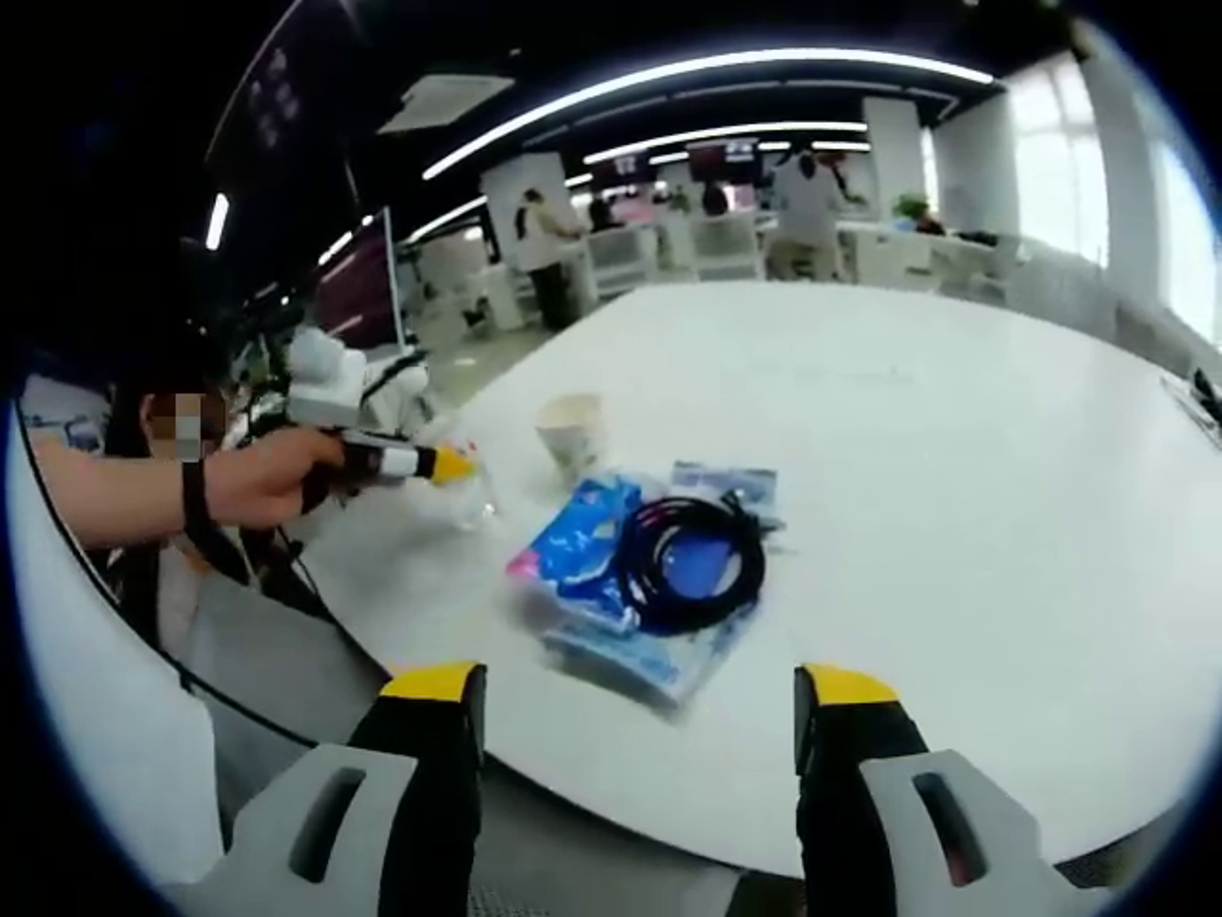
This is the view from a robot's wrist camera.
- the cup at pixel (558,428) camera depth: 36.5 cm
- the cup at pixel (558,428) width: 5.9 cm
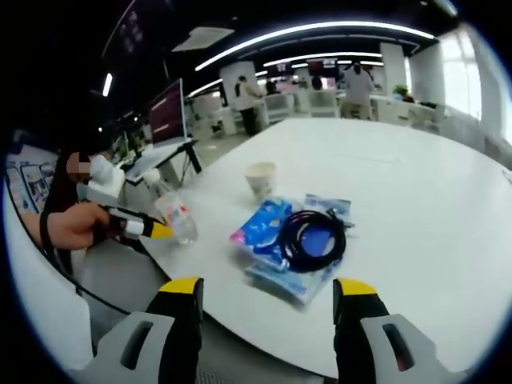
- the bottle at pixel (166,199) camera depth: 28.8 cm
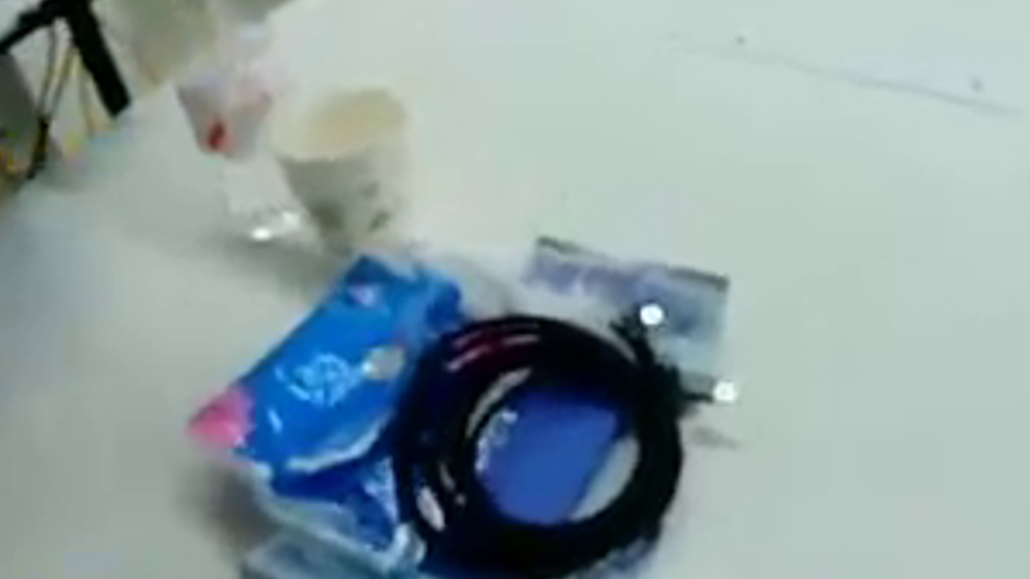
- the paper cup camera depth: 35.5 cm
